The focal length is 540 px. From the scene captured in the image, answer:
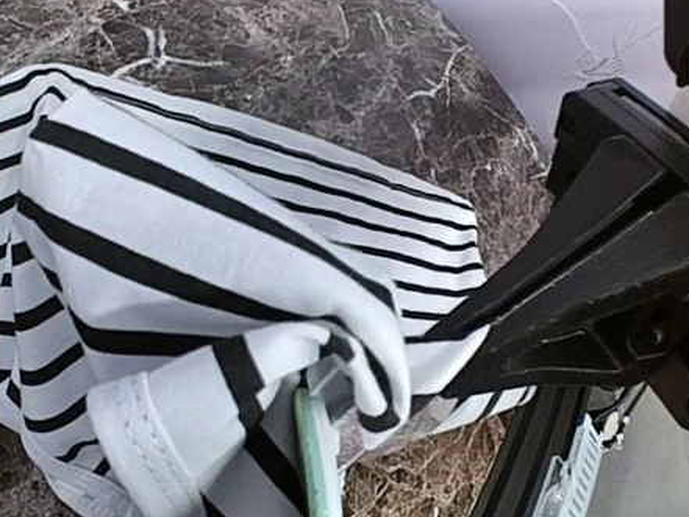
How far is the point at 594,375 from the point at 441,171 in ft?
0.98

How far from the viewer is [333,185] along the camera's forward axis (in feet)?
1.09

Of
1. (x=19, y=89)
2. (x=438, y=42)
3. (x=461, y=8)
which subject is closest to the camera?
(x=19, y=89)

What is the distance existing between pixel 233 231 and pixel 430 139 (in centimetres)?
35.6

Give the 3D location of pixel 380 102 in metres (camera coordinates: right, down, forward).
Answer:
(0.029, -0.121, 0.405)

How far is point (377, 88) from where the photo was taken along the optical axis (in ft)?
1.35

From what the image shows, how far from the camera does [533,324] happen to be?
0.379ft

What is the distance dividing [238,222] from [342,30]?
0.36m

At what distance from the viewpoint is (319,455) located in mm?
87

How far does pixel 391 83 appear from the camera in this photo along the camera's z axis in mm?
427

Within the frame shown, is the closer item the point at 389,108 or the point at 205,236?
the point at 205,236

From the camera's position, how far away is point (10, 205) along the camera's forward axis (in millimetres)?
196

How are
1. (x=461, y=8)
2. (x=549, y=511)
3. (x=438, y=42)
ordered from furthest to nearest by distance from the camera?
(x=461, y=8) → (x=438, y=42) → (x=549, y=511)

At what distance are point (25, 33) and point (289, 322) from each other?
0.25 metres

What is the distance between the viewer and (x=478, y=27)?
61.2 centimetres

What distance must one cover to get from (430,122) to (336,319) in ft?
1.23

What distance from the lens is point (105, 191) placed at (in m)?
0.10

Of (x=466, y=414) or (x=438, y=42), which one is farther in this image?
(x=438, y=42)

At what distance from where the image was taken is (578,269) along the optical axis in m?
0.12

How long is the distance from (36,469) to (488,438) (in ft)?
0.91

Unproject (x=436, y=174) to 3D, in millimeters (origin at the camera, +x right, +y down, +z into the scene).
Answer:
(73, -66, 415)

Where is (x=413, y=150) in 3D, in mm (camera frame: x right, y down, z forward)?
(53, -83, 408)
